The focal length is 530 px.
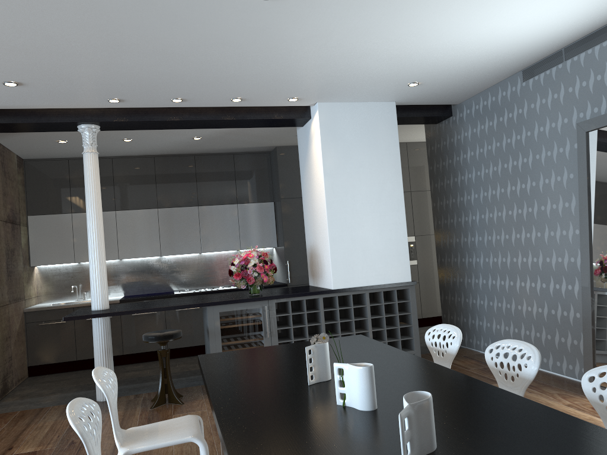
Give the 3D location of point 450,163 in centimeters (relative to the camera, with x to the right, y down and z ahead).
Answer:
(185, -81, 664)

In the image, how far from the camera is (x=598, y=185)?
4.31 m

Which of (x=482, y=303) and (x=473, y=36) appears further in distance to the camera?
(x=482, y=303)

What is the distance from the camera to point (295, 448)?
1763 millimetres

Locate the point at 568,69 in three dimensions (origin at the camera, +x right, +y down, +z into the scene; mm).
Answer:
(2335, -1393, 4637)

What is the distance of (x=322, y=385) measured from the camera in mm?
2537

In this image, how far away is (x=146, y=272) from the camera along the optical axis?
26.7 ft

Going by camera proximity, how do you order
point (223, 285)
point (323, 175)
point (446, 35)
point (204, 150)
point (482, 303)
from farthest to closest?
point (223, 285) > point (204, 150) > point (482, 303) > point (323, 175) > point (446, 35)

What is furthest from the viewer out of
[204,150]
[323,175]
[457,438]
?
[204,150]

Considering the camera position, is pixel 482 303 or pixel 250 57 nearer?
pixel 250 57

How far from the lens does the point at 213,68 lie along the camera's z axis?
4.48 meters

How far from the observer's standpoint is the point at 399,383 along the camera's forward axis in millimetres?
2467

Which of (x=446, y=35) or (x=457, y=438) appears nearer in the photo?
(x=457, y=438)

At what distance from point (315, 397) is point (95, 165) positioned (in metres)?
4.19

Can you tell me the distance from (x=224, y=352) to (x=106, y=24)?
2.35m

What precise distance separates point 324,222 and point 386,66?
183 cm

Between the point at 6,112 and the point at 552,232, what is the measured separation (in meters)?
5.47

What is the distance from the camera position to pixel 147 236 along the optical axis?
7825mm

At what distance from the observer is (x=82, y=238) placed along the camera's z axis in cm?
760

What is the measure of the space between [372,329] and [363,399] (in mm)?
3860

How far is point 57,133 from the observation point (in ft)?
20.3

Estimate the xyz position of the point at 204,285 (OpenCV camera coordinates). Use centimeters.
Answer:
(-158, 93, 835)

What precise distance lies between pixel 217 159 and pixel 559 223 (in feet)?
16.6
